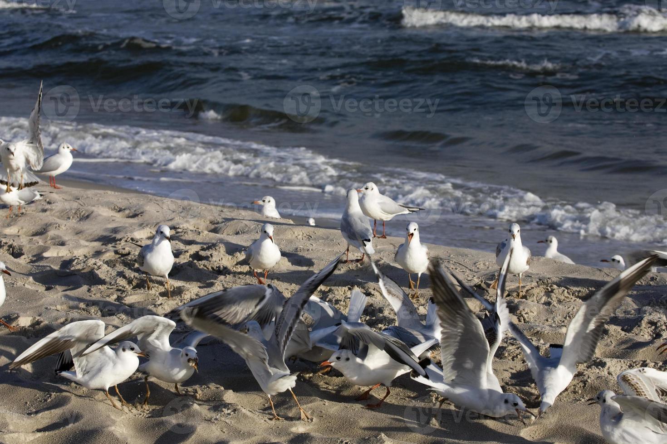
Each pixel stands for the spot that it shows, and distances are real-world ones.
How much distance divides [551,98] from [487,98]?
1.22 metres

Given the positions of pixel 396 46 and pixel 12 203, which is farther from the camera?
pixel 396 46

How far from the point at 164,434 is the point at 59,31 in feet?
72.7

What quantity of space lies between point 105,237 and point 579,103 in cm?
991

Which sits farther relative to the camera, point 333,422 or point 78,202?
point 78,202

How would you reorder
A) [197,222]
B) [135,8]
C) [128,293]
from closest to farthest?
[128,293] → [197,222] → [135,8]

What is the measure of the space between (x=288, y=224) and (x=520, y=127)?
6201 millimetres

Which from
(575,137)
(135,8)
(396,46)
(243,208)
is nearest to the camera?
(243,208)

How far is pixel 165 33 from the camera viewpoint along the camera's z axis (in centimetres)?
2256

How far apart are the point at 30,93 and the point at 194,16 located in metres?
10.1

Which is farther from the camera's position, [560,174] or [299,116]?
[299,116]

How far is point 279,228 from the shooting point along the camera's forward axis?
7.01m

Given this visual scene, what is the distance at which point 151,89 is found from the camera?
1706cm

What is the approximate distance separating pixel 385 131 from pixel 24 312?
857 centimetres

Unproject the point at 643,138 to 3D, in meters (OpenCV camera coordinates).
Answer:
(4.97, -1.34, 11.26)

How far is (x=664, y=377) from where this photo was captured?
380 centimetres

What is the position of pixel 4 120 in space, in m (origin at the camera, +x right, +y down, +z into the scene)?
(-6.05, -1.87, 12.91)

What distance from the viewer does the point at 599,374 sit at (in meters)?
4.20

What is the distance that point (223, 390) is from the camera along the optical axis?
3988mm

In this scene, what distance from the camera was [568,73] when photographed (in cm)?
1498

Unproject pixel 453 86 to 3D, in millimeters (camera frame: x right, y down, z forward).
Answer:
(2526, -2851, 14773)

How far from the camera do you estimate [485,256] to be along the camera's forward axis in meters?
6.56

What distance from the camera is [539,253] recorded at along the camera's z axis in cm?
707
